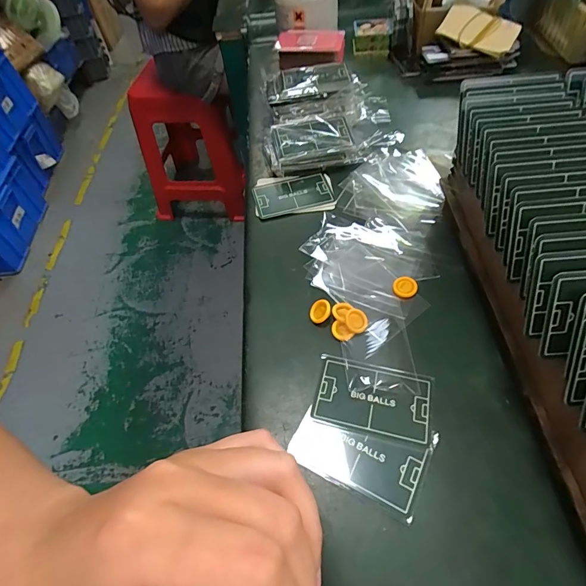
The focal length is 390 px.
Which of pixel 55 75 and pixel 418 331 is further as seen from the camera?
pixel 55 75

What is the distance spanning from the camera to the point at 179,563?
112mm

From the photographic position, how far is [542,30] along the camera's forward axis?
0.580 metres

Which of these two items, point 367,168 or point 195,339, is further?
point 195,339

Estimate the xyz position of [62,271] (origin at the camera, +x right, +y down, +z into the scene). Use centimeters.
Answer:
(-88.0, -8.3, 146.9)

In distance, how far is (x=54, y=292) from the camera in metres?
1.416

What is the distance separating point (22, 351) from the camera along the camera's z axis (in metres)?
1.283

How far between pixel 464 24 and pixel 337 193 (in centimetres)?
32.3

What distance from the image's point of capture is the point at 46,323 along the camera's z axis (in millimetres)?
1333

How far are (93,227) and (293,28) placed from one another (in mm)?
1350

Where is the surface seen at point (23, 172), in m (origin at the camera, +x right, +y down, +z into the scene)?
(-1.121, -0.502, 1.602)

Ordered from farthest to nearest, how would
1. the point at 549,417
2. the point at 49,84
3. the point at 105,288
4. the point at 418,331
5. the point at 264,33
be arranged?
the point at 49,84, the point at 105,288, the point at 264,33, the point at 418,331, the point at 549,417

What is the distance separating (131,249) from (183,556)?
5.047 ft

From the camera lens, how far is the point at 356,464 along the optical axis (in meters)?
0.260

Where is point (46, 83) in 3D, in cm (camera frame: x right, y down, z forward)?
(-120.6, -102.2, 188.1)

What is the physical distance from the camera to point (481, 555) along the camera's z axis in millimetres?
231

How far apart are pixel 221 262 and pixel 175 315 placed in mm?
259

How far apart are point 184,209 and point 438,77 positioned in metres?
1.240

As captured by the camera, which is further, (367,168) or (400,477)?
(367,168)

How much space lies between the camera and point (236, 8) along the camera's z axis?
745mm

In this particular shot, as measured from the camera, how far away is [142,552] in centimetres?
11.4

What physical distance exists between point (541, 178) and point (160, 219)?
149.7 centimetres

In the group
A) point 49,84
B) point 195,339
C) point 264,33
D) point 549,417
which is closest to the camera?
point 549,417
